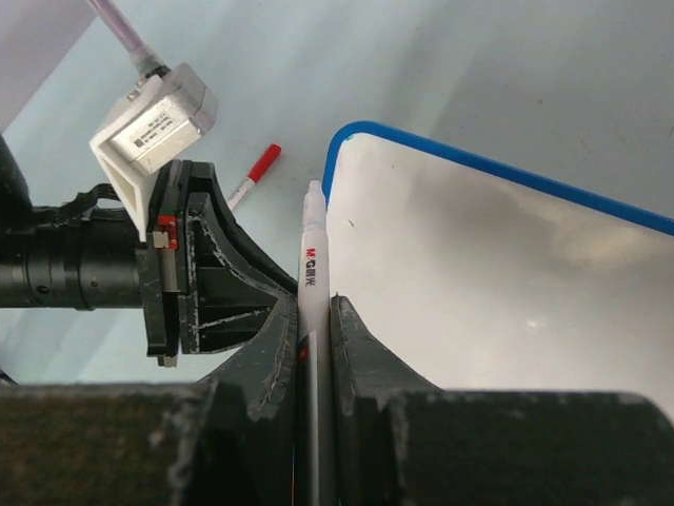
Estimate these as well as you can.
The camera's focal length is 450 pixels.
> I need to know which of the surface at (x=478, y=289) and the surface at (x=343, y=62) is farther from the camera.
the surface at (x=343, y=62)
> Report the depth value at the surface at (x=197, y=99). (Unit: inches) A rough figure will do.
7 in
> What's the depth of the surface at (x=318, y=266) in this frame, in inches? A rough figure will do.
5 in
